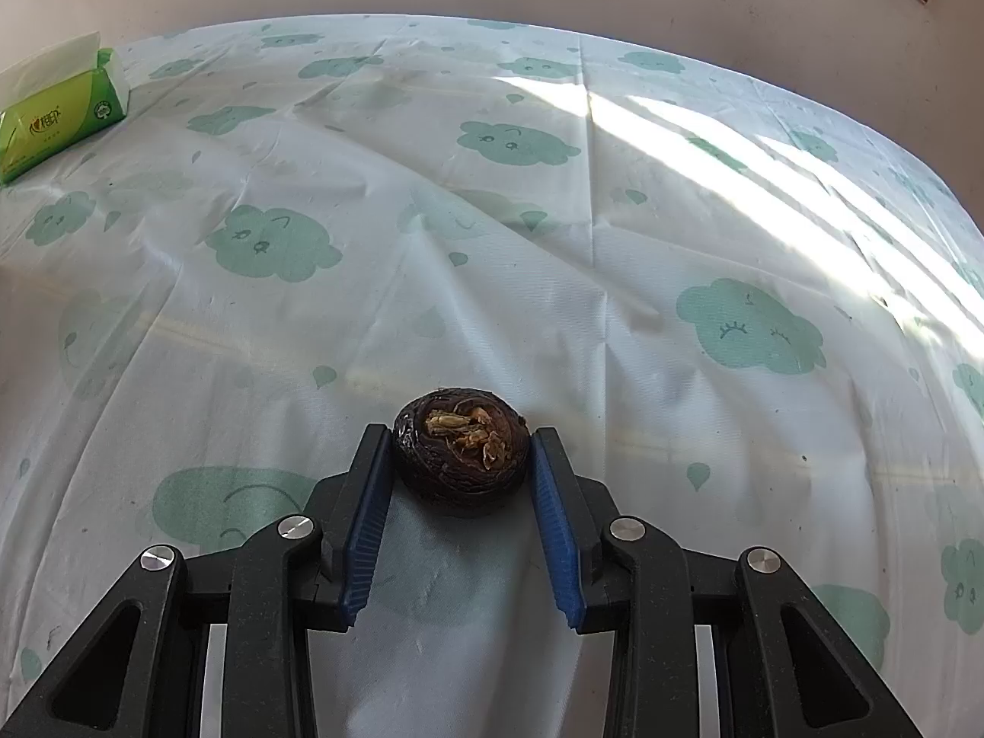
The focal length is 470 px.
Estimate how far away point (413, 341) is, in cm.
15.2
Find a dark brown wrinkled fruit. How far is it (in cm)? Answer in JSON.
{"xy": [462, 446], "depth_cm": 10.8}
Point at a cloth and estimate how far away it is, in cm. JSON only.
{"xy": [762, 326], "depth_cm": 15.7}
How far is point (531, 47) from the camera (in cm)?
35.4
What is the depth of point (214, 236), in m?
0.186
